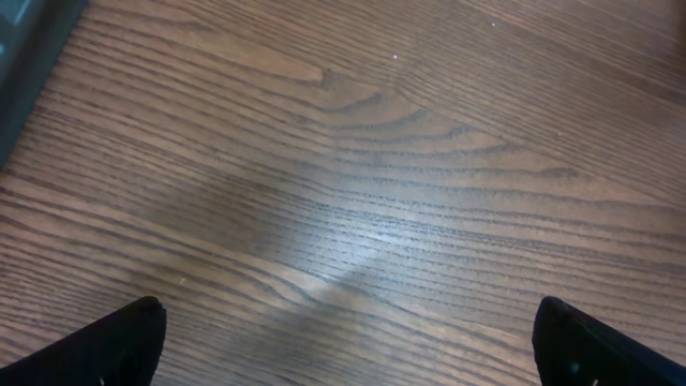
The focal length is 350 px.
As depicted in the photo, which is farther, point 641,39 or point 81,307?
point 641,39

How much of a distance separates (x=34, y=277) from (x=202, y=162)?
101 millimetres

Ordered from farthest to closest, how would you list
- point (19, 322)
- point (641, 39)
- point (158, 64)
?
point (641, 39)
point (158, 64)
point (19, 322)

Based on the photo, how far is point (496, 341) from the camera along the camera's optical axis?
0.688 feet

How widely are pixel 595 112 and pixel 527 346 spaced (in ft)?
0.762

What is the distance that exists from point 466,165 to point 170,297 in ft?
0.631

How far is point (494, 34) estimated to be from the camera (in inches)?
9.77

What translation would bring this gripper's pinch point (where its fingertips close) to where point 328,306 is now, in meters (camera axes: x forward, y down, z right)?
(0.102, 0.030, -0.008)

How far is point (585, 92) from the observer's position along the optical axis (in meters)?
0.252

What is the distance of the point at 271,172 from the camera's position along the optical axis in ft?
0.674

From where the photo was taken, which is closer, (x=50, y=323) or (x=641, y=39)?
(x=50, y=323)

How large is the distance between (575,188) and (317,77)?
0.622 ft

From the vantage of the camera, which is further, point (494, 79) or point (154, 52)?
point (494, 79)

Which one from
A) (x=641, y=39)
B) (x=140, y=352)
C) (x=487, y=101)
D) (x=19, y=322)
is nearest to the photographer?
(x=140, y=352)

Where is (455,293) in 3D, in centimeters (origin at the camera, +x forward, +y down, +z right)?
(21.1, 6.0, 6.7)

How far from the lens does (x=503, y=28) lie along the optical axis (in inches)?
9.85

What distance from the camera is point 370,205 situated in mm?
212

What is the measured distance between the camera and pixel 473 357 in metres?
0.206

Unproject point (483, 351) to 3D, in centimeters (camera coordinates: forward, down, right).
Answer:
(20.7, 9.4, 8.3)

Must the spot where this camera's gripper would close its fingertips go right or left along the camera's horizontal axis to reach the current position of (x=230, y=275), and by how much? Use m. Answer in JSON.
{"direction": "left", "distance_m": 0.062}

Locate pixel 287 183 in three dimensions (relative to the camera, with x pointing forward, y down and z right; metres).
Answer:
(0.206, -0.006, -0.034)

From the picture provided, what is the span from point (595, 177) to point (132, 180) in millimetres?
297

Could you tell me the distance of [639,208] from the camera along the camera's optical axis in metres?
0.242

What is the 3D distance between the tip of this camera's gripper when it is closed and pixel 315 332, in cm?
10.9

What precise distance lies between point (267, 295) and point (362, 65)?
0.505 feet

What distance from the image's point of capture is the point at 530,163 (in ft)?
0.770

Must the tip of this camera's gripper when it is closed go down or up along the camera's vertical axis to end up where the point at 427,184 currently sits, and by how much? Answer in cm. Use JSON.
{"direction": "up", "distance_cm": 3.9}
